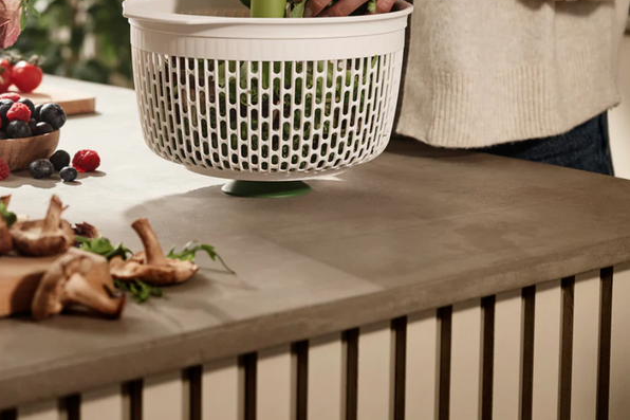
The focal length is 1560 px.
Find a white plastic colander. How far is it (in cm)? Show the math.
Location: (263, 86)
Opposite edges: (134, 73), (394, 98)
Apparent size = sqrt((394 - 134)^2 + (98 - 73)^2) = 261 px
True size ≈ 22.0 cm
Depth = focal length * true size / apparent size = 1560 * 22.0 / 261 = 131.5 cm
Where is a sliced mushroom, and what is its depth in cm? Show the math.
Location: (77, 287)
Opposite edges: (36, 290), (112, 284)
Apparent size = sqrt((112 - 36)^2 + (290 - 284)^2) = 76 px
True size ≈ 5.4 cm
Depth = focal length * true size / apparent size = 1560 * 5.4 / 76 = 110.8 cm
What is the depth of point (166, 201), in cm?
136.5
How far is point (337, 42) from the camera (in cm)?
130.2
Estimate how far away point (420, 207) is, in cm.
136.0
